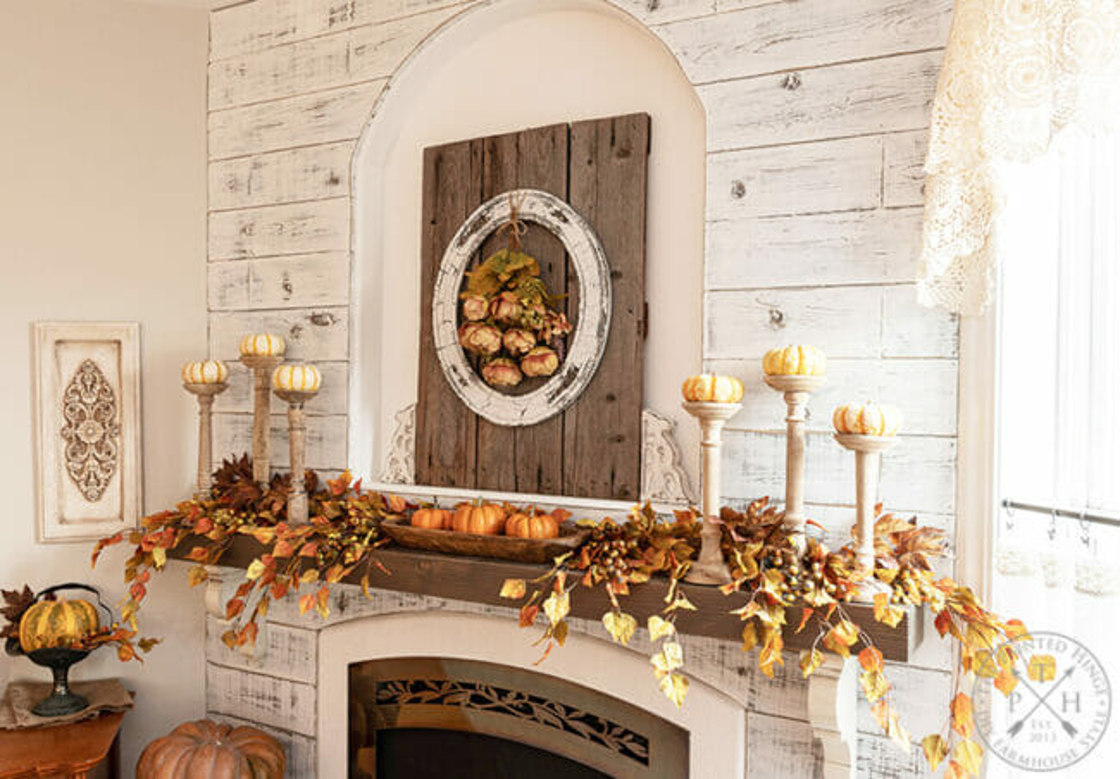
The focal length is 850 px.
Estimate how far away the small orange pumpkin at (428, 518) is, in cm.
198.6
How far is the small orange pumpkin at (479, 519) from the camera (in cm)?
191.1
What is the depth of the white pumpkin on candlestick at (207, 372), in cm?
232.0
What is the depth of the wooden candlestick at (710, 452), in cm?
161.8
